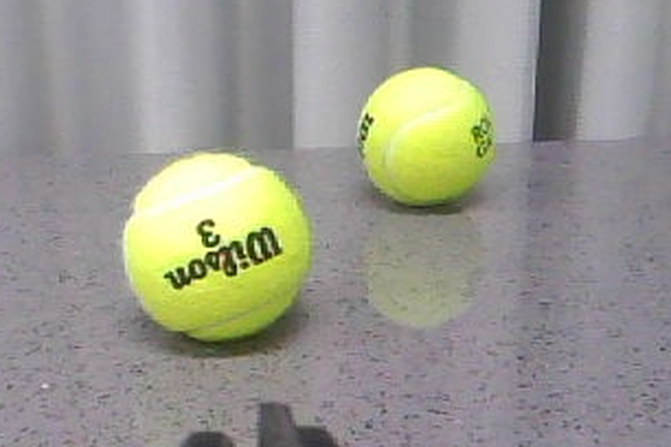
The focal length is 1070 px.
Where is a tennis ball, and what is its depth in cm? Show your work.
Location: (218, 239)
Edge pixels: (123, 247), (310, 247)
Size in pixels = 310 - 123 = 187 px
Actual size: about 6.6 cm
Distance = focal length * actual size / size in pixels = 1070 * 6.6 / 187 = 37.8 cm
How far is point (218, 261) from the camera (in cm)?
36.4
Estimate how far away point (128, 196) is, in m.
0.583
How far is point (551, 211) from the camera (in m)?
0.531
